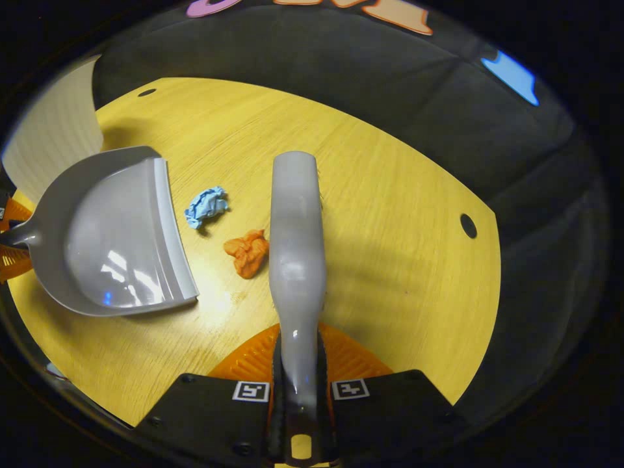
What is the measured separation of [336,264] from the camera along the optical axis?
0.201 m

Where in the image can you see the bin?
(54, 133)

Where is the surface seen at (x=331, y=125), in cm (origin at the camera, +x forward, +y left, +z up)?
(30.8, -3.5, 20.1)

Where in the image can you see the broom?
[296,234]

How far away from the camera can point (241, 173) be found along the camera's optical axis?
221 mm

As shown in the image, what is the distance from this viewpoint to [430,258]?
0.236 meters

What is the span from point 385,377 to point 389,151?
348mm

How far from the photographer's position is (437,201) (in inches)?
11.46

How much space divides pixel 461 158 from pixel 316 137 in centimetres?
30.2

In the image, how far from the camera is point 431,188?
0.302 metres

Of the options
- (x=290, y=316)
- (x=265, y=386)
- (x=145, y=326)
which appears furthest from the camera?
(x=145, y=326)

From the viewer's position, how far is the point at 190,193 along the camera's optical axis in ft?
0.642

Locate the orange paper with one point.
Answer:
[248,253]

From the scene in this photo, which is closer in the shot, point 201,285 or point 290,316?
point 290,316

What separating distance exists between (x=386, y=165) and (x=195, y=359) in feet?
1.164

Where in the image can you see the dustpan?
(116,234)

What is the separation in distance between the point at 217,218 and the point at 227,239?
0.028 metres

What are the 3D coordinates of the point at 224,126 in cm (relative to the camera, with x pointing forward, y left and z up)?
(25.2, 11.8, 17.9)

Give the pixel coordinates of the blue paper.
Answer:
(206, 205)

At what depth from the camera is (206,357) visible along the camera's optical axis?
0.440 ft

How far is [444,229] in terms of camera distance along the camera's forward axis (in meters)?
0.266

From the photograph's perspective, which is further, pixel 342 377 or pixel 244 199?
pixel 244 199
